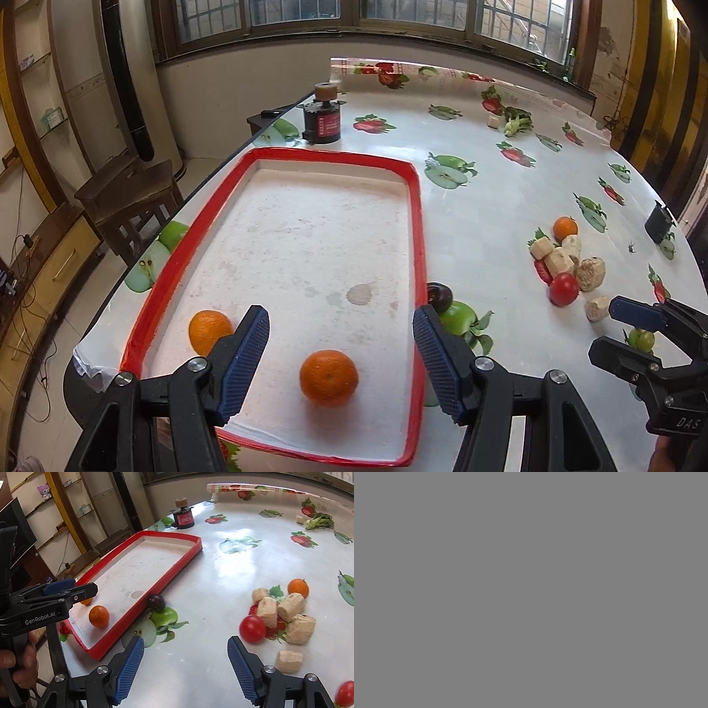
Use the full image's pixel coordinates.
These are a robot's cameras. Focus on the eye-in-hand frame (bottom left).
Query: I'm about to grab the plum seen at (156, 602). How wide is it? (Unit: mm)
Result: 28 mm
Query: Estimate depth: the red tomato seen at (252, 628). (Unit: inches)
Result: 6.2 in
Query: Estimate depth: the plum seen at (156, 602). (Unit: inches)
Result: 8.8 in
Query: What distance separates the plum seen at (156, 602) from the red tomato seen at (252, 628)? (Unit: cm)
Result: 13.3 cm
